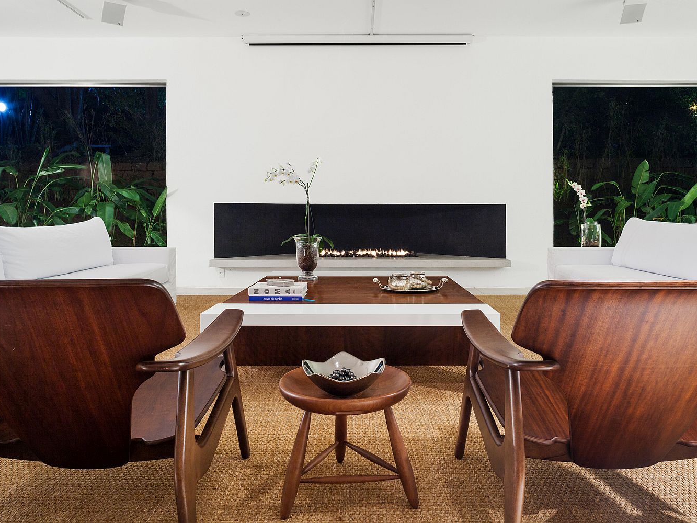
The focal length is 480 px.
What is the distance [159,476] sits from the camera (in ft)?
5.08

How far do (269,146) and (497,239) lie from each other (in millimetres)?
2665

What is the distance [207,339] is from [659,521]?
130 cm

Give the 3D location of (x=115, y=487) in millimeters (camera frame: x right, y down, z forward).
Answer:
(-713, 692, 1486)

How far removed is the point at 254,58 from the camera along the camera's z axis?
5.10 metres

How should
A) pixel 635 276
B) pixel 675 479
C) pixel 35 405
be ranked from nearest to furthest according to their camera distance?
1. pixel 35 405
2. pixel 675 479
3. pixel 635 276

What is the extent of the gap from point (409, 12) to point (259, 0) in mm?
1373

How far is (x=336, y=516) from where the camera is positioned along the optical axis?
1318 mm

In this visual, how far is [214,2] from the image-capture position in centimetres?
430

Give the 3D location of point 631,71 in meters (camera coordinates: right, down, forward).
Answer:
(3.01, -2.02, 4.99)

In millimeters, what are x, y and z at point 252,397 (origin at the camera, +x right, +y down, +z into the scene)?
(-441, 627, 2220)

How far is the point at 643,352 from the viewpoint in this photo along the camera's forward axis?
0.93 meters

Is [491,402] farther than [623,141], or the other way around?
[623,141]

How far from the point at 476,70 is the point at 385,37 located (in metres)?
1.02

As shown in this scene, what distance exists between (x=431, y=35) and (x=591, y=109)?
1.99m

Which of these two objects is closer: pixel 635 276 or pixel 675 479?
pixel 675 479

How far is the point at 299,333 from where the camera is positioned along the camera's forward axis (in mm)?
2506

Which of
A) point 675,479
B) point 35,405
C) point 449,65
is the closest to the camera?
point 35,405

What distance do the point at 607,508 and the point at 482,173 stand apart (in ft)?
13.7

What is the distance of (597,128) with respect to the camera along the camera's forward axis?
524 centimetres

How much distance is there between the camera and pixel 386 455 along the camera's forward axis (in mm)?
1645

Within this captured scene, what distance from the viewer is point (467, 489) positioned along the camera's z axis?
1.43 meters

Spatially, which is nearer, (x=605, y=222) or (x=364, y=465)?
(x=364, y=465)
